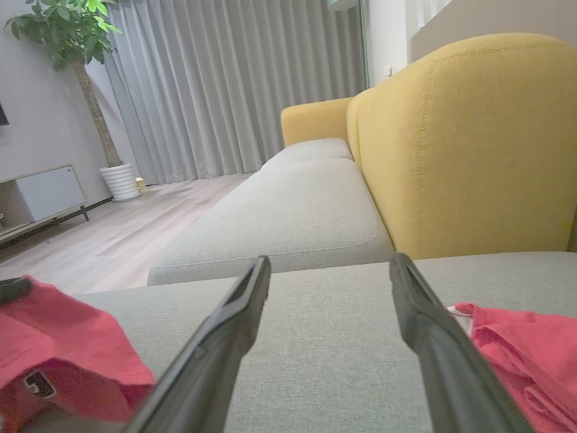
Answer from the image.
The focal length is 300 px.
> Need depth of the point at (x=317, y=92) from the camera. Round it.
359 cm
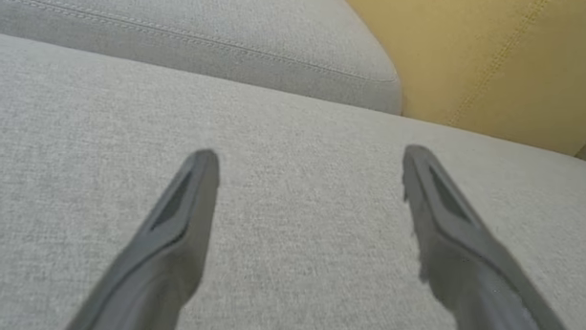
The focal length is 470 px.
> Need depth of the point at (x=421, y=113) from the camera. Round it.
67 cm
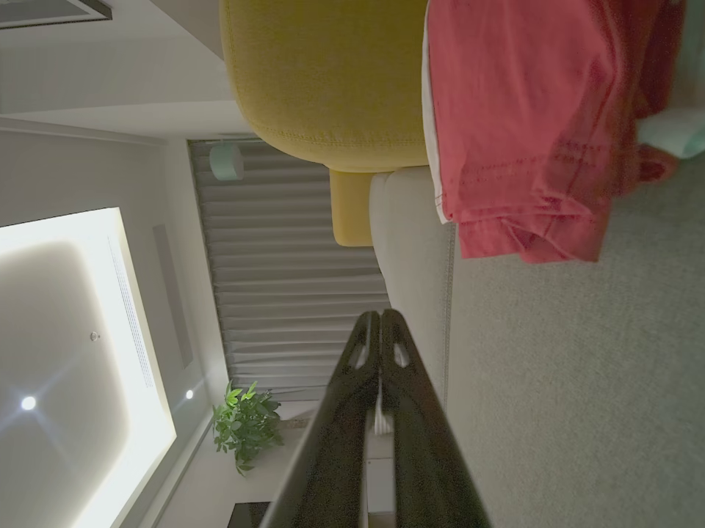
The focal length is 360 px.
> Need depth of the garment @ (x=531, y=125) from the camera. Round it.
13 cm
